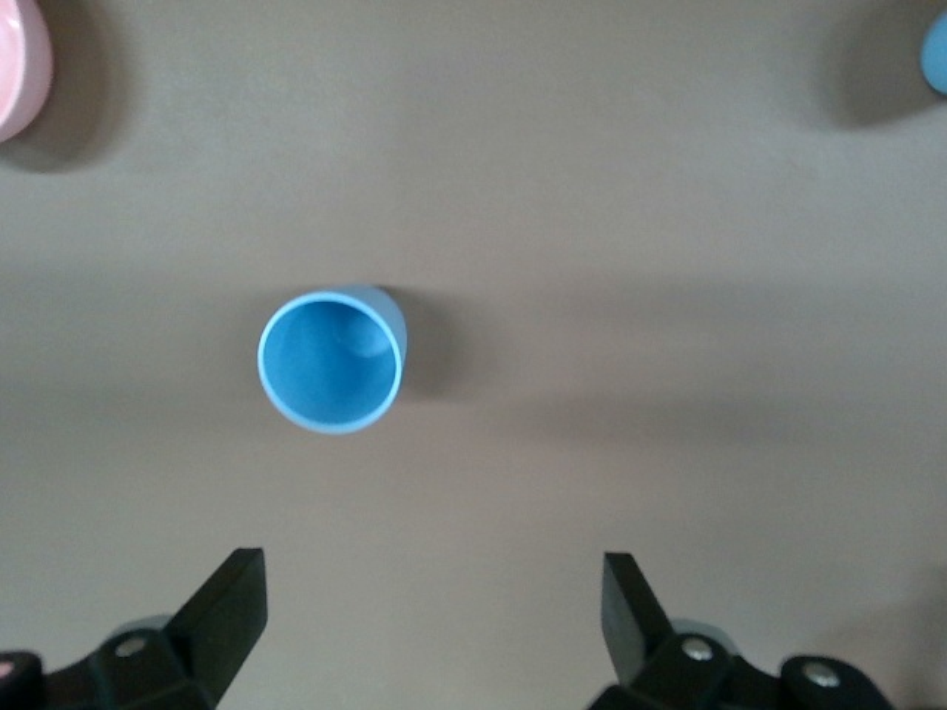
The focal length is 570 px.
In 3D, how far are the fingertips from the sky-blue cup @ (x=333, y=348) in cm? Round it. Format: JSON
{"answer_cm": 26}
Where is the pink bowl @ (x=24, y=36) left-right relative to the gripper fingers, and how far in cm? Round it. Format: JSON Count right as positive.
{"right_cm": -24}
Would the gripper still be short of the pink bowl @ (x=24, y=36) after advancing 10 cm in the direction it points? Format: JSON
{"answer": true}
